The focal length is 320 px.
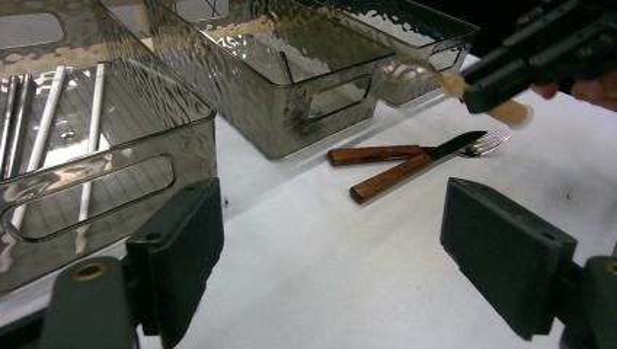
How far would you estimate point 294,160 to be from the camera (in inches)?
11.54

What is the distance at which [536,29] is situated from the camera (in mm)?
221

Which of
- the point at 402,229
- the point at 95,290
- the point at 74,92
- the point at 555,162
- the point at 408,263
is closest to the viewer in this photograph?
the point at 95,290

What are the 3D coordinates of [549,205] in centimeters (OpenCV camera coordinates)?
(22.7, 2.9, 29.5)

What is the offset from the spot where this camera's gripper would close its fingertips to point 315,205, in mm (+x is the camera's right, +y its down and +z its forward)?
(-4, 18, 144)

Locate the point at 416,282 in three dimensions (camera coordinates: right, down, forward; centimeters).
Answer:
(7.6, 7.5, 21.9)

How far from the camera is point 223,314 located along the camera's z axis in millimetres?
186

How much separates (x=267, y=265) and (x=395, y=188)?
0.137 metres

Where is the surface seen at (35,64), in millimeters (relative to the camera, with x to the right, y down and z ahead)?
(-288, -117, 332)

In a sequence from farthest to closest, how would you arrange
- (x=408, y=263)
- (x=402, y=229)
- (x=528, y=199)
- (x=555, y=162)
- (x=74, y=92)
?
(x=555, y=162) > (x=74, y=92) > (x=528, y=199) > (x=402, y=229) > (x=408, y=263)

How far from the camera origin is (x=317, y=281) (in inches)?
8.25

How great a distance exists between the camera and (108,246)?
206mm

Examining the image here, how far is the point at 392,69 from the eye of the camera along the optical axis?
1.197 feet

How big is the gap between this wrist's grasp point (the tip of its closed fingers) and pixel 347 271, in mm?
121

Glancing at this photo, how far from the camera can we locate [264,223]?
0.781ft

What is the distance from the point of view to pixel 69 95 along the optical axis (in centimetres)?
31.5

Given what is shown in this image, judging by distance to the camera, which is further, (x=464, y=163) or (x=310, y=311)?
(x=464, y=163)

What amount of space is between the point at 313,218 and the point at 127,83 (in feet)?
0.857

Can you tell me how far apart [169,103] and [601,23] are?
30.3cm

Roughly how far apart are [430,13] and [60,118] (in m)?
0.475

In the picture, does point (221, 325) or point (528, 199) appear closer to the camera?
point (221, 325)

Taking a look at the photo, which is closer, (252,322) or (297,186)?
(252,322)

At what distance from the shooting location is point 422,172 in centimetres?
30.6

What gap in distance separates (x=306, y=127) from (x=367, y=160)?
6.7 cm

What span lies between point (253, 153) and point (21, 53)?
26.6 centimetres

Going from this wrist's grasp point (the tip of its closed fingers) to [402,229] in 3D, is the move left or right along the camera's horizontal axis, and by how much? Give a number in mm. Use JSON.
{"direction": "right", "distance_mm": 66}

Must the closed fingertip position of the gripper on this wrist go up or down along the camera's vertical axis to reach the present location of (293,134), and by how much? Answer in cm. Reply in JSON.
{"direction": "up", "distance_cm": 4.3}
